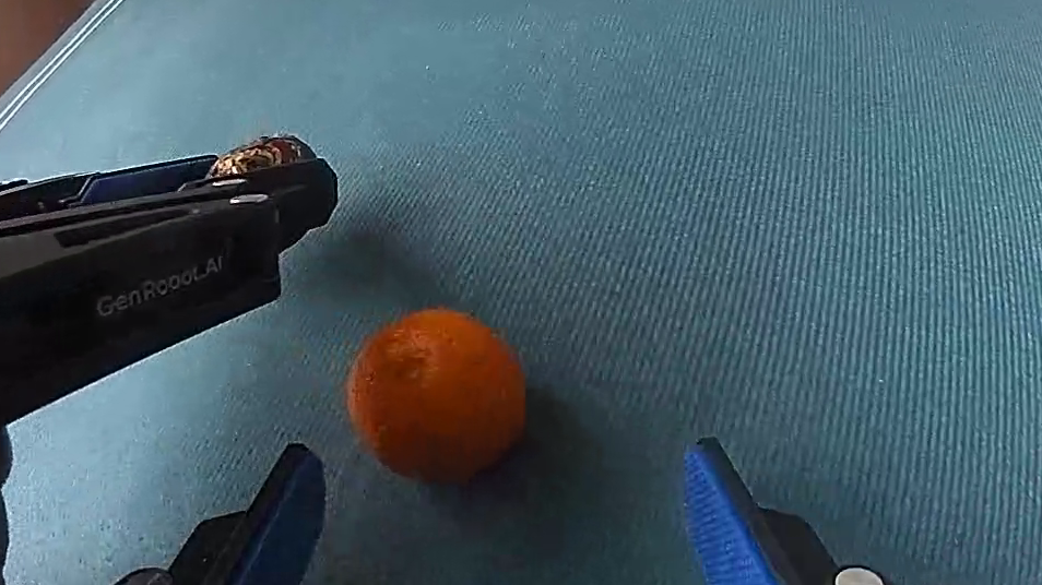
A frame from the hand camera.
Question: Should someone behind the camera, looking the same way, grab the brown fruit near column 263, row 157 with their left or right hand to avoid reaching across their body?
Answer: left

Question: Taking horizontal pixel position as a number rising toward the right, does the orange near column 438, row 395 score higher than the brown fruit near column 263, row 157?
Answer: yes

